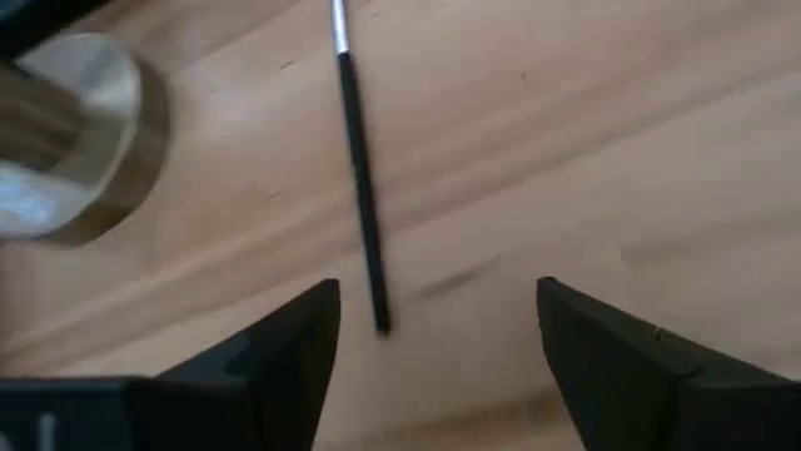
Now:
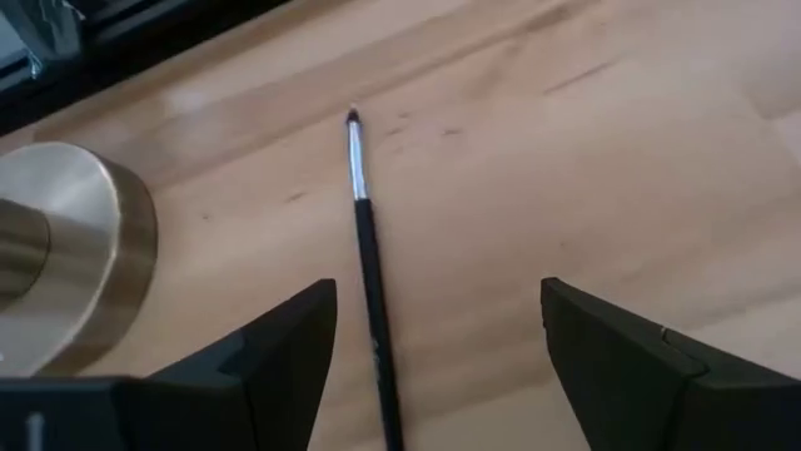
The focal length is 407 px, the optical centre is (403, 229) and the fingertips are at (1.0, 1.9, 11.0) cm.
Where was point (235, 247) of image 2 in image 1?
[237, 112]
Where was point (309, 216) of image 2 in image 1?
[299, 76]
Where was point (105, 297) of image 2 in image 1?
[126, 165]
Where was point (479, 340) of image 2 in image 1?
[448, 161]
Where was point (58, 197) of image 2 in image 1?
[89, 83]
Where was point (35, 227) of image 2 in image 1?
[69, 106]
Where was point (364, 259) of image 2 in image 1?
[346, 105]
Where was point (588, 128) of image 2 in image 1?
out of view
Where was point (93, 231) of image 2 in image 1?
[116, 110]
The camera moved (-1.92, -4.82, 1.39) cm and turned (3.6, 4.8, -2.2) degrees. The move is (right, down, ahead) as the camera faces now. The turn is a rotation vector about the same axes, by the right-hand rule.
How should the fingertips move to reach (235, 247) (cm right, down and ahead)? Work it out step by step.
In image 1: (237, 112)
Lens distortion: small
Without the rotation = (237, 112) rotated by (-3.6, -4.8, 2.2) degrees = (203, 128)
Disparity in y = 128 - 247 = -119 px
Pixels from centre = 128 - 229 = -101 px
Depth = (focal length * move down - pixels from centre * move ahead) / disparity = (407 * (-4.82) - (-101) * 1.39) / (-119) = (-1961.74 - (-140.39)) / (-119) = -1821.35 / (-119) = 15.3 cm
Right of the camera = (x - centre x) * depth / focal length = (235 - 403) * 15.3 / 407 = -6.3 cm
Down from the camera = (y - centre y) * depth / focal length = (247 - 229) * 15.3 / 407 = 0.7 cm
Offset = (right, down, depth) - fingertips = (-6.3, 0.7, 15.3) - (1.0, 1.9, 11.0) = (-7.3, -1.2, 4.3) cm
Between the fingers? no
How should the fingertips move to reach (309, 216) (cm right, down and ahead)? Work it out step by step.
In image 1: (299, 76)
Lens distortion: small
Without the rotation = (299, 76) rotated by (-3.6, -4.8, 2.2) degrees = (270, 97)
Disparity in y = 97 - 216 = -119 px
Pixels from centre = 97 - 229 = -132 px
Depth = (focal length * move down - pixels from centre * move ahead) / disparity = (407 * (-4.82) - (-132) * 1.39) / (-119) = (-1961.74 - (-183.48)) / (-119) = -1778.26 / (-119) = 14.9 cm
Right of the camera = (x - centre x) * depth / focal length = (309 - 403) * 14.9 / 407 = -3.4 cm
Down from the camera = (y - centre y) * depth / focal length = (216 - 229) * 14.9 / 407 = -0.5 cm
Offset = (right, down, depth) - fingertips = (-3.4, -0.5, 14.9) - (1.0, 1.9, 11.0) = (-4.4, -2.4, 3.9) cm
Between the fingers? no
